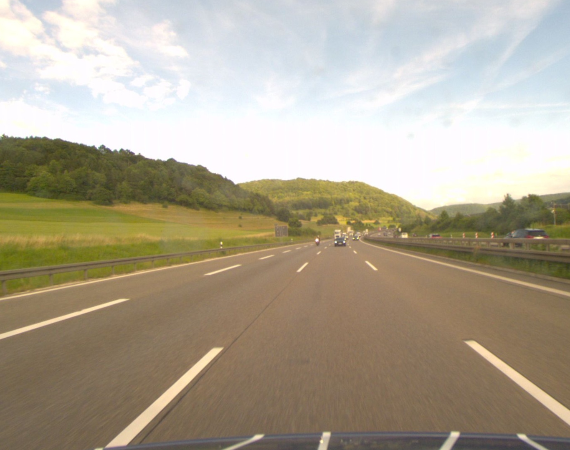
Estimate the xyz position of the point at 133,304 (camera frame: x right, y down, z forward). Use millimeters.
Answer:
(-3962, 2131, 10606)

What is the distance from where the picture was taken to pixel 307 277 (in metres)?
15.3

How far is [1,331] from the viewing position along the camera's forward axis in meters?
7.98

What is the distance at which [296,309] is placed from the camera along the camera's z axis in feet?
28.8

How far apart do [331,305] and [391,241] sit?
44.0 metres

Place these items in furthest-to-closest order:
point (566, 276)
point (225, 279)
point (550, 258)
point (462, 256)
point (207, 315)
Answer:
point (462, 256), point (225, 279), point (550, 258), point (566, 276), point (207, 315)

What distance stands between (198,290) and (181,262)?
14.5 meters

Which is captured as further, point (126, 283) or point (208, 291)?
point (126, 283)

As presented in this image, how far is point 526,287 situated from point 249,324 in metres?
7.97

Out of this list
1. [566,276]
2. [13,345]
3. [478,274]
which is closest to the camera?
[13,345]

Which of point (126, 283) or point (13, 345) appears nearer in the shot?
point (13, 345)

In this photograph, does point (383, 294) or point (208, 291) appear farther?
point (208, 291)

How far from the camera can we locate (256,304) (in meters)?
9.41

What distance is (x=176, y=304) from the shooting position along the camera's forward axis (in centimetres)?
1021

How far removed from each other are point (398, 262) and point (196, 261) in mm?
14710

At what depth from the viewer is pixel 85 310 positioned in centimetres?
988

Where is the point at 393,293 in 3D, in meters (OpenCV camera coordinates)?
(3.04, 1.89, 10.12)

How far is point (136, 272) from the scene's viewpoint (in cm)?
2090

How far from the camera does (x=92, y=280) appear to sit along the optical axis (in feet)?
57.8

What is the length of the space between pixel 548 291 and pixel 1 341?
1190 cm

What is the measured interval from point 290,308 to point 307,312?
54cm

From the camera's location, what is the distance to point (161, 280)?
16.2 m

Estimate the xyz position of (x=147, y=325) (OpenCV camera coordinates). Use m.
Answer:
(-2.66, 2.00, 7.80)
